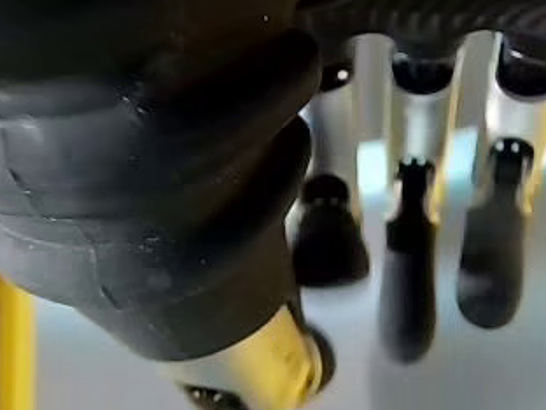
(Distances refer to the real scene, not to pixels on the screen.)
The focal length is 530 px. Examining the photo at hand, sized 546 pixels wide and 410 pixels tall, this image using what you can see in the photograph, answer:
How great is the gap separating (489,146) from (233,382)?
101 millimetres

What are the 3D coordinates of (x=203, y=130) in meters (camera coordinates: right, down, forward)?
(-0.008, -0.008, 0.063)

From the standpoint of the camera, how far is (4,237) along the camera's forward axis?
0.081m

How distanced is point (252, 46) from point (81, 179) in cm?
2.6

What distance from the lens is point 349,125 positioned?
5.70 inches

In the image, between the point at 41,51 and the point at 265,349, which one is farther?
the point at 265,349

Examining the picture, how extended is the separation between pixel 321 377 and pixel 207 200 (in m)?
0.082

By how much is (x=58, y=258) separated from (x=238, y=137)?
0.111 feet

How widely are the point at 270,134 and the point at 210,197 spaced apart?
1.2 centimetres

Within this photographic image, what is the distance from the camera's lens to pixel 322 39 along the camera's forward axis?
0.343 ft

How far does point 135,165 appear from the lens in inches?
2.54

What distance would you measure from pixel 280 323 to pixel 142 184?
47 millimetres

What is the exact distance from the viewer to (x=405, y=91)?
0.140 meters

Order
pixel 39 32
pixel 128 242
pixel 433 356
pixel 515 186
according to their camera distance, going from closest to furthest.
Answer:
pixel 39 32 < pixel 128 242 < pixel 515 186 < pixel 433 356

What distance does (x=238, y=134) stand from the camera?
67 millimetres

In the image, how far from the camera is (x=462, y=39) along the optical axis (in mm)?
109

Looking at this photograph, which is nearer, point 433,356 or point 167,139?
point 167,139

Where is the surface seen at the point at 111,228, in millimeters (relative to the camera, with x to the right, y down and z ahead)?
(-21, 3, 75)

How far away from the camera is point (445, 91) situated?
0.455ft

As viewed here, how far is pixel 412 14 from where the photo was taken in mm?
97

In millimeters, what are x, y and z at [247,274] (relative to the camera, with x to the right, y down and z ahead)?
(-4, 11, 86)

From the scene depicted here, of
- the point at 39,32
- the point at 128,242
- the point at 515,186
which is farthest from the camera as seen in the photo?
the point at 515,186

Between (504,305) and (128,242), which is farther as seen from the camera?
(504,305)
